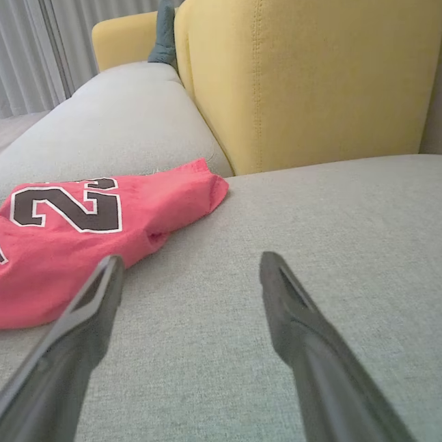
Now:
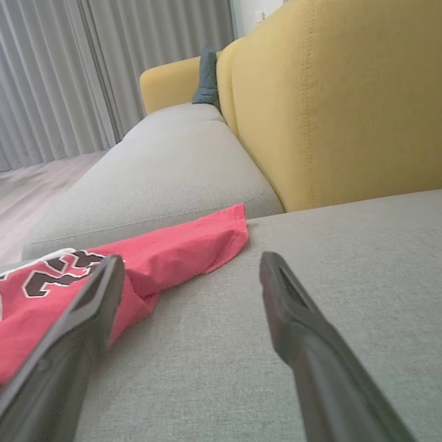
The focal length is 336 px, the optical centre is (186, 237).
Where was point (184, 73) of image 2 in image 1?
[140, 28]
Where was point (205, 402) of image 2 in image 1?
[122, 377]
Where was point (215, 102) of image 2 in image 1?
[172, 62]
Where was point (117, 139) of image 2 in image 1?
[66, 97]
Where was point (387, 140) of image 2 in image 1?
[336, 104]
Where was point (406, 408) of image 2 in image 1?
hidden
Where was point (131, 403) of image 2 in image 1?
hidden
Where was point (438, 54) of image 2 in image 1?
[391, 14]
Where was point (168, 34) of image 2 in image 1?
out of view
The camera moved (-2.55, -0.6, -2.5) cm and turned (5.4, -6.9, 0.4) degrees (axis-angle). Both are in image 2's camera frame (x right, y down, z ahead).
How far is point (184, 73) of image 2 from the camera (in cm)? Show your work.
In image 1: (140, 28)
Lens distortion: small
Without the rotation = (140, 28) rotated by (-5.4, 6.9, -0.4) degrees = (181, 71)
Shift in x = 181 - 184 = -3 px, too small to triangulate
Depth ~ 267.2 cm
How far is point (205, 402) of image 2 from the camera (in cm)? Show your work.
In image 1: (122, 377)
Lens distortion: small
Without the rotation = (122, 377) rotated by (-5.4, 6.9, -0.4) degrees = (162, 414)
Shift in x = 162 - 205 = -43 px
Pixels from centre = 162 - 186 = -24 px
Depth = (focal length * move right - pixels from centre * move ahead) / shift = (336 * (-2.55) - (-24) * (-2.5)) / (-43) = (-856.8 - 60) / (-43) = -916.8 / (-43) = 21.3 cm
